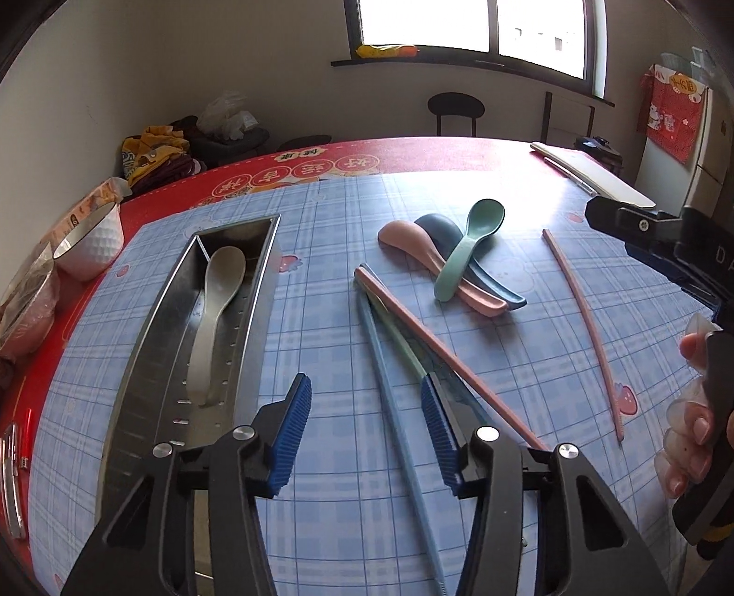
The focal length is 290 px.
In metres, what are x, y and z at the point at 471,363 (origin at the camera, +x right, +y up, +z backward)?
(0.067, -0.041, -0.170)

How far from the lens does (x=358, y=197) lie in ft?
1.09

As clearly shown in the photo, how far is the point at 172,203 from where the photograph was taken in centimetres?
42.1

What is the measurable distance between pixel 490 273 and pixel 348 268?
0.397 ft

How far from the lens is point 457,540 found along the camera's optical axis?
0.10 metres

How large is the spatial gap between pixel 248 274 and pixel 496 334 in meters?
0.21

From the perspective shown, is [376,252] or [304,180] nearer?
[376,252]

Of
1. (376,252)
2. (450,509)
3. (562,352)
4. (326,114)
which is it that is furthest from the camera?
(326,114)

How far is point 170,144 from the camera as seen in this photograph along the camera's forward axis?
0.69 m

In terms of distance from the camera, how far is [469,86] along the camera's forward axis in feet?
3.13

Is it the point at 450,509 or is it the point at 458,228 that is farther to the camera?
the point at 458,228

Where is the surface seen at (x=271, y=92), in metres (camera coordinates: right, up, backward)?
(-0.395, 0.869, -0.928)

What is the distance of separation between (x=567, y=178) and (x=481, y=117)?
94.2 centimetres

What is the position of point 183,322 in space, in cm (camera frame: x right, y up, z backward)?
(-15.5, -2.0, -20.6)

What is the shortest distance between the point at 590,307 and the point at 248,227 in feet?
1.02

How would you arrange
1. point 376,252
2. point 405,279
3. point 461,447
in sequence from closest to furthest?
point 461,447 → point 405,279 → point 376,252

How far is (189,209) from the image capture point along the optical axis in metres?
0.38

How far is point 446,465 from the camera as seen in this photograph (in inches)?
2.85

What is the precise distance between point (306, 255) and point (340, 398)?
14.4cm

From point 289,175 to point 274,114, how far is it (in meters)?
0.87

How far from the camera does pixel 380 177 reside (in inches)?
14.64

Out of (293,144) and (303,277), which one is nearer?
(303,277)

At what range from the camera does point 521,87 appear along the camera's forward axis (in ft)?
3.05
